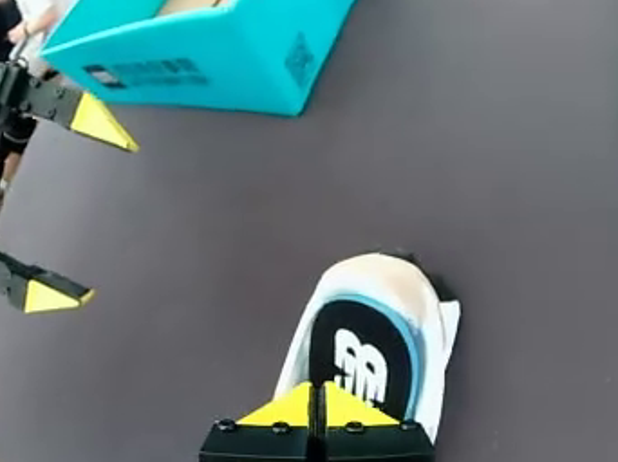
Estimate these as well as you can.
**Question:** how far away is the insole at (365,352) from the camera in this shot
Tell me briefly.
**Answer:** The camera is 17.6 centimetres from the insole at (365,352).

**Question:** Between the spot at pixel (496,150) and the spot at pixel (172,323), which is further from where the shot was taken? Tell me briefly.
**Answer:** It's the spot at pixel (172,323).

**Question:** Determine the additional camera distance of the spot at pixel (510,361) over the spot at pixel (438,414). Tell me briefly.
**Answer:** The spot at pixel (510,361) sits 5.7 centimetres further back.

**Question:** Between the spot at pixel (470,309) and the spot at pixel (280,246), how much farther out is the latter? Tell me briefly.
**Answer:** Close to 6.8 centimetres.

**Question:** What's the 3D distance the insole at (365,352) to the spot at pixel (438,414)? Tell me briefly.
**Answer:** Best guess: 5.3 centimetres.

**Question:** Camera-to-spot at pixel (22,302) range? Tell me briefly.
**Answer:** 17.1 centimetres or so.

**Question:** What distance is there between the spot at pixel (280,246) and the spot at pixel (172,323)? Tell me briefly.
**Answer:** About 13.0 centimetres apart.

